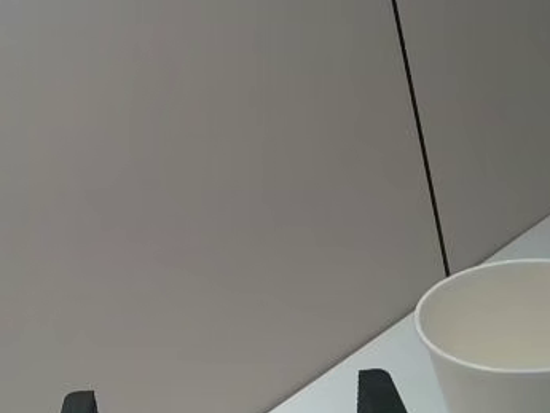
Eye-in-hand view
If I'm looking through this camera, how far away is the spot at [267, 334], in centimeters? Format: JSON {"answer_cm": 42.9}
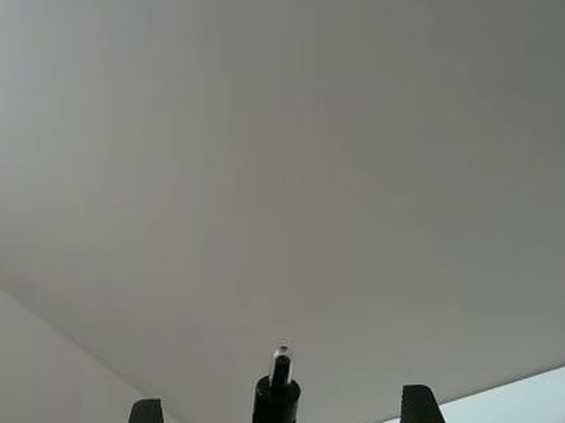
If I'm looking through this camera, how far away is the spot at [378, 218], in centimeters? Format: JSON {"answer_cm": 44.5}
